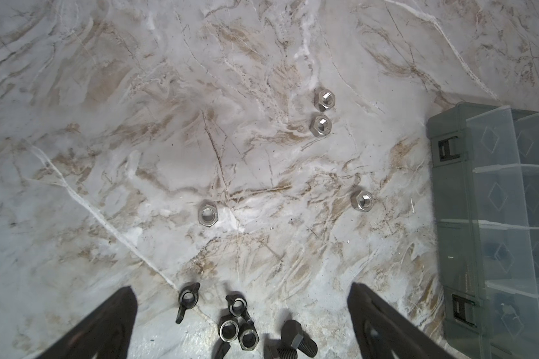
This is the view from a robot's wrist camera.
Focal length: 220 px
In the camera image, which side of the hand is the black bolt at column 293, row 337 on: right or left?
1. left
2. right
2
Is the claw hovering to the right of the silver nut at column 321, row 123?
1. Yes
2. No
2
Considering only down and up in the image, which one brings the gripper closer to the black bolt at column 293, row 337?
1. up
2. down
2
